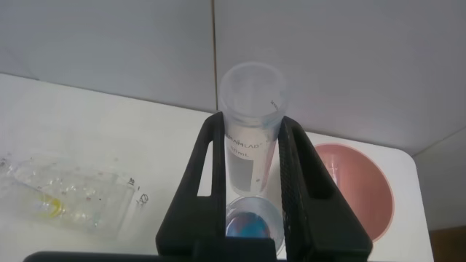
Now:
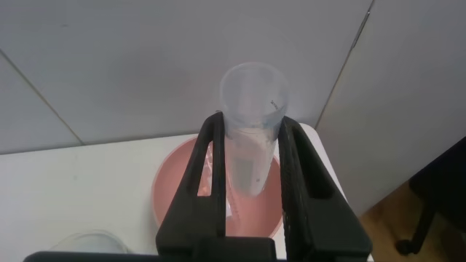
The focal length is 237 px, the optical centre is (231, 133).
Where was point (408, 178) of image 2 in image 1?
out of view
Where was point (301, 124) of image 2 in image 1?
[404, 151]
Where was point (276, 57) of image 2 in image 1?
[419, 100]
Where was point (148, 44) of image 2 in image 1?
[322, 66]
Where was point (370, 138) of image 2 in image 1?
[461, 180]
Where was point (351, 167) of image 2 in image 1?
[424, 195]
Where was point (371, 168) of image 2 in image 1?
[443, 203]
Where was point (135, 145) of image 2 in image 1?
hidden
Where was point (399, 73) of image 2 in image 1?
out of view
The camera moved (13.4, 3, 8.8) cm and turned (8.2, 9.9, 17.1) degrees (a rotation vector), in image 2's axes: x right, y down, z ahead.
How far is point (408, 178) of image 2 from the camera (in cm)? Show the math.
In image 1: out of view, so can't triangulate
Depth: about 70.8 cm
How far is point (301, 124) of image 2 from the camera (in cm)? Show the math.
In image 1: (404, 151)
Lens distortion: small
Without the rotation = (404, 151) rotated by (-8.2, -9.9, -17.1) degrees = (352, 140)
Parallax in x = 352 - 301 = 51 px
Pixels from centre = 352 - 231 = 121 px
Depth = (focal length * move right - pixels from centre * move ahead) / parallax = (237 * 13.4 - 121 * 8.8) / 51 = (3175.8 - 1064.8) / 51 = 2111 / 51 = 41.4 cm
